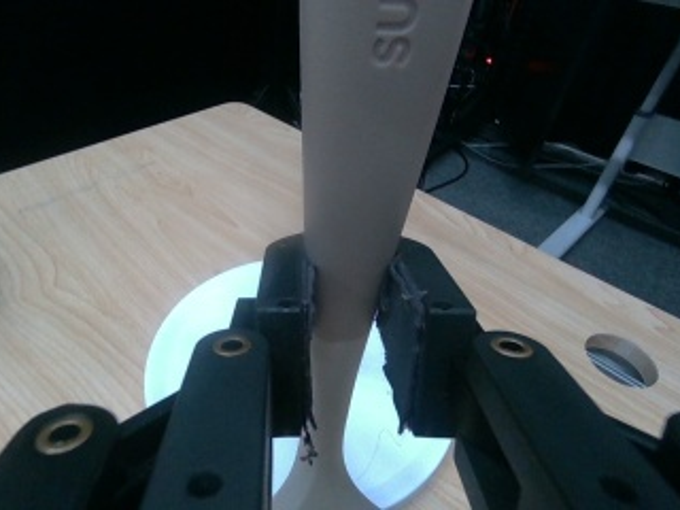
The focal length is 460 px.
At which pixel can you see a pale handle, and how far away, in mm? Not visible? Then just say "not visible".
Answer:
(375, 128), 70 mm
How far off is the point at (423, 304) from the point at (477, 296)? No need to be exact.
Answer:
337 mm
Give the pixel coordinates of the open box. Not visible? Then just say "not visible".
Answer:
not visible
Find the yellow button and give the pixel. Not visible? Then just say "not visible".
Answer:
not visible
